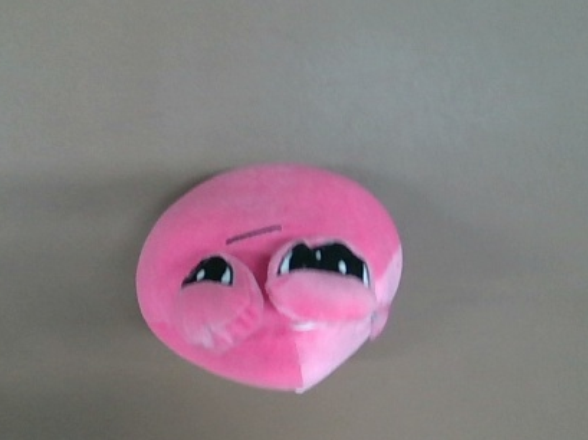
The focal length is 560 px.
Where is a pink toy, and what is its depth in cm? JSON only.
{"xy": [269, 272], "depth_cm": 29.7}
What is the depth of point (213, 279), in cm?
28.5
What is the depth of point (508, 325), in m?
0.465
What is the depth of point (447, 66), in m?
0.416
